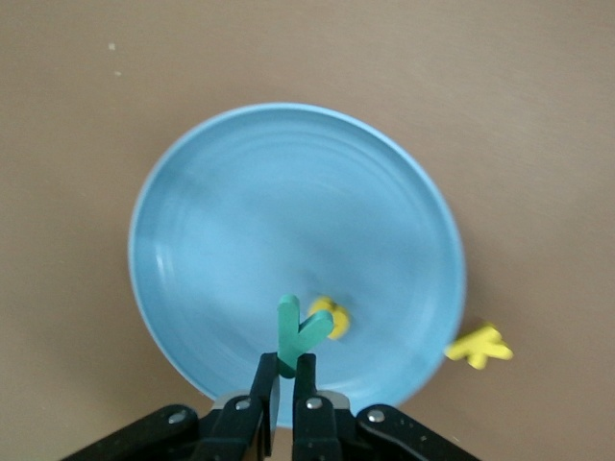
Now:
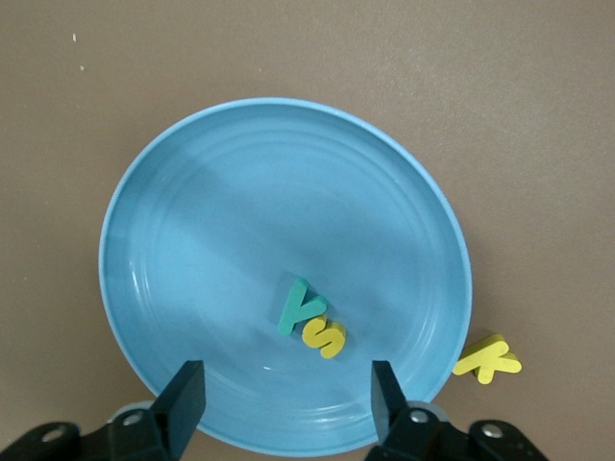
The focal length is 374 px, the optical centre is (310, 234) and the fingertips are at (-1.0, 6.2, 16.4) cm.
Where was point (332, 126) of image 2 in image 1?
[340, 129]
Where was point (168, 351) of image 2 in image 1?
[188, 330]
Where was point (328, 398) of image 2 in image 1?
[331, 376]
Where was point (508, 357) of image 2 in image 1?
[501, 345]
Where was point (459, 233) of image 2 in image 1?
[454, 229]
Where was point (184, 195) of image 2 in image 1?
[207, 189]
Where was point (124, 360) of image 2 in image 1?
[149, 337]
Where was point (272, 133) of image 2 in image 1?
[286, 134]
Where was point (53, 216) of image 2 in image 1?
[88, 207]
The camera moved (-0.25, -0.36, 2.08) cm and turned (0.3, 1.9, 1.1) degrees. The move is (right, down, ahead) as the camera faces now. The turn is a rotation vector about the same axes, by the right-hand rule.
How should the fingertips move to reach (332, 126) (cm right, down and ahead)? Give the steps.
Match in image 1: (340, 129)
Lens distortion: small
Without the rotation = (340, 129) rotated by (-0.3, -1.9, -1.1) degrees = (326, 131)
Parallax in x = 326 - 332 = -6 px, too small to triangulate
Depth ≈ 17.8 cm
Right of the camera = (x - centre x) × depth / focal length = (332 - 310) × 17.8 / 374 = 1.0 cm
Down from the camera = (y - centre y) × depth / focal length = (126 - 234) × 17.8 / 374 = -5.1 cm
Offset = (right, down, depth) - fingertips = (1.0, -5.1, 17.8) - (-1.0, 6.2, 16.4) = (2.0, -11.3, 1.4) cm
If I closed now, would that point be between the fingertips? no
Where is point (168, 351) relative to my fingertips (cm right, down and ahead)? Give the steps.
Match in image 1: (188, 330)
Lens distortion: small
Without the rotation = (188, 330) rotated by (-0.3, -1.9, -1.1) degrees = (176, 336)
Parallax in y = 336 - 351 = -15 px
Pixels from centre = 336 - 234 = 102 px
Depth = (focal length × move down - pixels from centre × move ahead) / parallax = (374 × (-0.36) - 102 × 2.08) / (-15) = (-134.64 - 212.16) / (-15) = -346.8 / (-15) = 23.1 cm
Right of the camera = (x - centre x) × depth / focal length = (168 - 310) × 23.1 / 374 = -8.8 cm
Down from the camera = (y - centre y) × depth / focal length = (351 - 234) × 23.1 / 374 = 7.2 cm
Offset = (right, down, depth) - fingertips = (-8.8, 7.2, 23.1) - (-1.0, 6.2, 16.4) = (-7.8, 1.0, 6.7) cm
If I closed now, would that point be between the fingertips? no
